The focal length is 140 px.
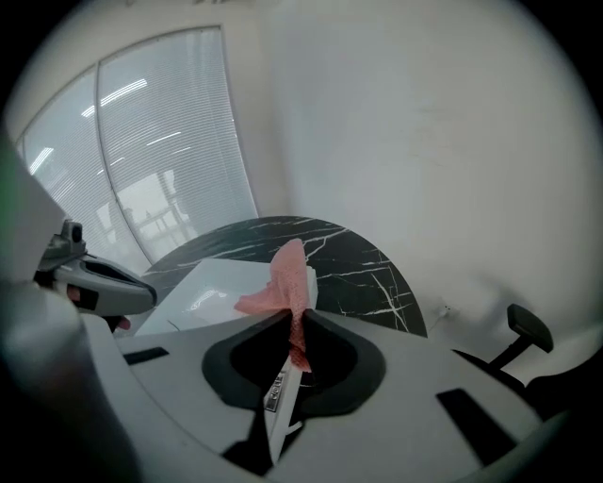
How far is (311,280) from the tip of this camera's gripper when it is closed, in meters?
0.088

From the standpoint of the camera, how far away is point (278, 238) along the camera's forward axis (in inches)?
16.87

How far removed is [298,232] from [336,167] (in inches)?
18.27

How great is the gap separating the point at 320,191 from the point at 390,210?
1.504 feet

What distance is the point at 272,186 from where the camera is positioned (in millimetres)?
1230

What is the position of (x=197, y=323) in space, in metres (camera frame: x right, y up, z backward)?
(-0.132, -0.108, -0.144)

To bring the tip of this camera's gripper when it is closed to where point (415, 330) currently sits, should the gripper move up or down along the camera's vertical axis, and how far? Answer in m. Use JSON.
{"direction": "down", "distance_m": 0.074}

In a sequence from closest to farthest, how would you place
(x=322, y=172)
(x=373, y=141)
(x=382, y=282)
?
(x=382, y=282)
(x=373, y=141)
(x=322, y=172)

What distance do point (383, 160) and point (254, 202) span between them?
105.9cm

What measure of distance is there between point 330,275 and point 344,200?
22.07 inches

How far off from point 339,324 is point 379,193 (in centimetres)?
59.7

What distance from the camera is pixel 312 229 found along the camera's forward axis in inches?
17.30

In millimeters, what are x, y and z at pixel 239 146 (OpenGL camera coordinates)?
(-484, 747, -980)

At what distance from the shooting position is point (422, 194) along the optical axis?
38.0cm

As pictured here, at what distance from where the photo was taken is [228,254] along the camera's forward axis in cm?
39.3

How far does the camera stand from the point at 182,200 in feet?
3.025

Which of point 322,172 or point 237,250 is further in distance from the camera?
point 322,172

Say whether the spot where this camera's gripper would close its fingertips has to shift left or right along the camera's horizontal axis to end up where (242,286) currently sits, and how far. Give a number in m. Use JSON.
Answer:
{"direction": "left", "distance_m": 0.076}

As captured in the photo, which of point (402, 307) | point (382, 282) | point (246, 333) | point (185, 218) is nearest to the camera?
point (246, 333)

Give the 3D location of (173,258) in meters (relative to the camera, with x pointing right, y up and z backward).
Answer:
(-0.465, -0.072, -0.422)

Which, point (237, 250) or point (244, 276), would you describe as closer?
point (244, 276)

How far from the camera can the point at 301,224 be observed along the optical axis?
0.476 meters

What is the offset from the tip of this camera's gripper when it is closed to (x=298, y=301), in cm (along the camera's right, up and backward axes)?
(0.6, 0.4, 0.0)

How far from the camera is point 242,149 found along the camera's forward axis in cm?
99.8

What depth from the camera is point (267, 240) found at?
42.8 cm

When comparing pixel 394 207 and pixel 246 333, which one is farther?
pixel 394 207

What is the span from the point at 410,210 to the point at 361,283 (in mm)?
401
